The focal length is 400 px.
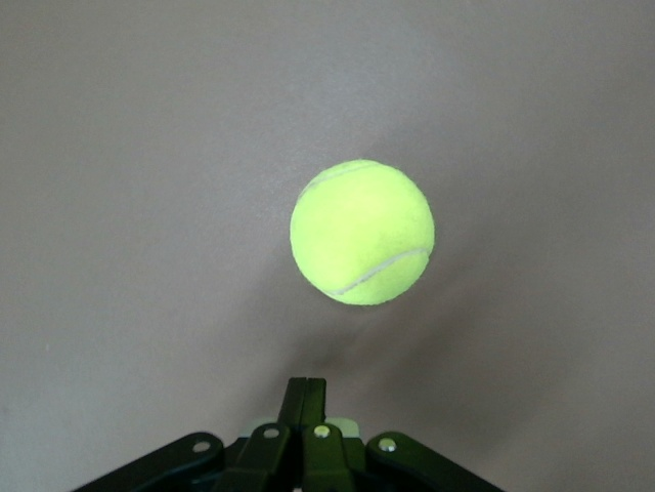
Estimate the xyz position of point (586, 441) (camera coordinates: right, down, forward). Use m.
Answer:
(0.142, 0.105, 0.217)

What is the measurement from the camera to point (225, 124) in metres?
0.21

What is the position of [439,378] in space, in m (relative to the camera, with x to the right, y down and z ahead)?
(0.060, 0.071, 0.218)

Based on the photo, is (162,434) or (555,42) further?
(162,434)

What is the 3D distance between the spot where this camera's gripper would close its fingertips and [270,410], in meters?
0.07

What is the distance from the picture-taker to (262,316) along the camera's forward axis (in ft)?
0.72

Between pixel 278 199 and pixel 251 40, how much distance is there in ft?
0.28

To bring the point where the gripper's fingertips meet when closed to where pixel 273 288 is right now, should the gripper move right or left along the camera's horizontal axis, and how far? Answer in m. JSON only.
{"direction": "left", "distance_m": 0.021}

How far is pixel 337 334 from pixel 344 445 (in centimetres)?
10.4

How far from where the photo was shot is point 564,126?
0.676 feet

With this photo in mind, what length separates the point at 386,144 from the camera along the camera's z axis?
210 millimetres

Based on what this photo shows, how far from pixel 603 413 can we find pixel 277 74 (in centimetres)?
25.5

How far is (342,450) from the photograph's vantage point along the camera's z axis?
0.360 ft

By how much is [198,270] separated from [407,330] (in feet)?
0.39

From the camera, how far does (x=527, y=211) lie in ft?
0.69

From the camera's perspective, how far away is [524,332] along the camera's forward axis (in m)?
0.21

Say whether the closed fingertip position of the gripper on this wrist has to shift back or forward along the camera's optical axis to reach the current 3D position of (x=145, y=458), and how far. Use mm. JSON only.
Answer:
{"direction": "back", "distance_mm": 59}

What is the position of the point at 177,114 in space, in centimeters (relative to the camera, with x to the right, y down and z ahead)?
(-8.2, -7.3, 21.2)

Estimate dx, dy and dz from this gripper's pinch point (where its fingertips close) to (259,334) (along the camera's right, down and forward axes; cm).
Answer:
(-2.9, -1.6, 5.5)

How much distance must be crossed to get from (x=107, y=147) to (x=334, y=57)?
132 mm

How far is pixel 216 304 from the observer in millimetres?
219

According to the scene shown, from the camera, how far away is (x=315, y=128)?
0.692 feet

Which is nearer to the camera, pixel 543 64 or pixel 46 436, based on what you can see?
pixel 543 64

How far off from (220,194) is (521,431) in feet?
0.69
